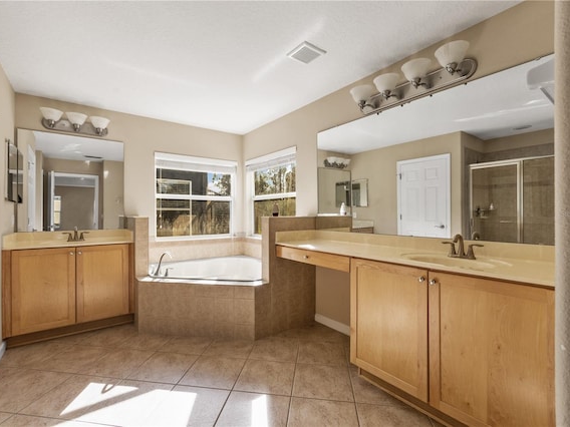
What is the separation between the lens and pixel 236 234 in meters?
4.26

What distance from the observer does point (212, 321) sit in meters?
2.63

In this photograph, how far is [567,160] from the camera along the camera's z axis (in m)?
0.41

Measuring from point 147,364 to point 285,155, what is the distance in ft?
8.37

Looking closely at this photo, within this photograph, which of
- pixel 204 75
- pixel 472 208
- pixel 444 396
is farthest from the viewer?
pixel 204 75

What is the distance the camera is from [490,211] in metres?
1.89

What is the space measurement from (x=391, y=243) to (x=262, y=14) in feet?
6.18

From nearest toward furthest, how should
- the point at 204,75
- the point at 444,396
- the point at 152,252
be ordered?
the point at 444,396 → the point at 204,75 → the point at 152,252

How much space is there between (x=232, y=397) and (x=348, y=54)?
2516mm

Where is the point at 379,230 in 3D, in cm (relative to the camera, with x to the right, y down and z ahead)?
(80, 14, 250)

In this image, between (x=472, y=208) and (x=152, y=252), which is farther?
(x=152, y=252)

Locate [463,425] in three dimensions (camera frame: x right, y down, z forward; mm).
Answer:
(910, 1088, 1526)

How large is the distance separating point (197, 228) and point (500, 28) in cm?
362

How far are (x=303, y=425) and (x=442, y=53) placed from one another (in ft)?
7.89

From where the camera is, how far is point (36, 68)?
2335 mm

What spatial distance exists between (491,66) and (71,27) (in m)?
2.70

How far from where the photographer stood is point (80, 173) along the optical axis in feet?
10.1

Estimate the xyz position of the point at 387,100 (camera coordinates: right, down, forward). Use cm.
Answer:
(83, -92, 240)

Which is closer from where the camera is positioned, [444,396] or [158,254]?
[444,396]

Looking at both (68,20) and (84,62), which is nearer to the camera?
(68,20)

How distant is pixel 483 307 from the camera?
1380mm

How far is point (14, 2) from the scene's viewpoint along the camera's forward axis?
1649mm

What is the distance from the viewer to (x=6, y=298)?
2.34m
